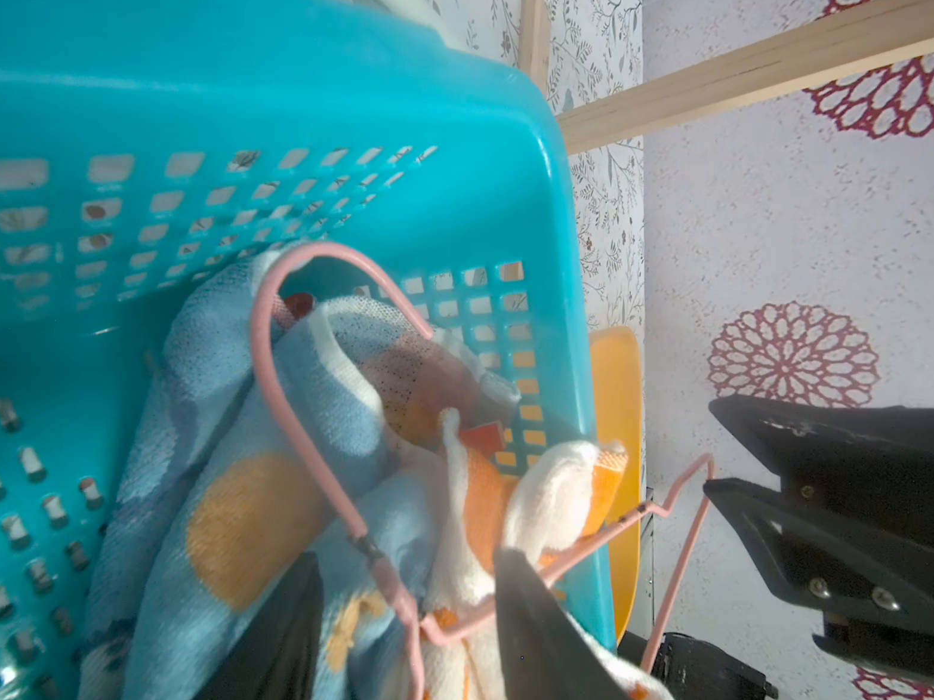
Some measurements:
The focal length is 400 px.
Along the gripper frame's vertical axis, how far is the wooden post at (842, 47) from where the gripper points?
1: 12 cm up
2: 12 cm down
1: 12 cm up

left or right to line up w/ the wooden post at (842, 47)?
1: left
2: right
2: right

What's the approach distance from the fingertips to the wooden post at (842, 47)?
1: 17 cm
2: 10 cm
1: 17 cm

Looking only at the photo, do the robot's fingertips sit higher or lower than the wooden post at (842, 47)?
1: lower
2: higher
1: lower

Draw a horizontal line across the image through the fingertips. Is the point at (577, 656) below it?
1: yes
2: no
1: yes

